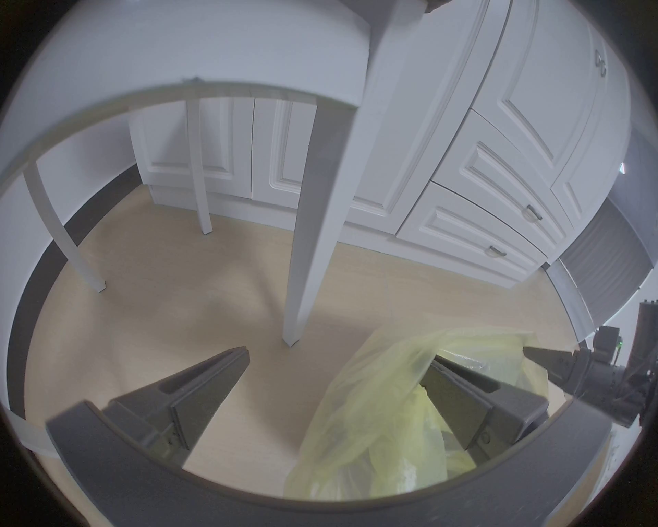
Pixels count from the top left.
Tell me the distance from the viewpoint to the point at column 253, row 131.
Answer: 29.9 cm
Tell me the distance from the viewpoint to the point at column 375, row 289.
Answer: 45.8 cm
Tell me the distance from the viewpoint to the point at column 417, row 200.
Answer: 39.8 cm
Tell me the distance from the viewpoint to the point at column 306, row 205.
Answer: 11.0 cm
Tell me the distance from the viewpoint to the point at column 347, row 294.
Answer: 42.6 cm
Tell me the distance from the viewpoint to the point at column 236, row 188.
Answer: 40.3 cm
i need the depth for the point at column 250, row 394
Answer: 23.8 cm
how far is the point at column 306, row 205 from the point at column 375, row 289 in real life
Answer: 38.8 cm
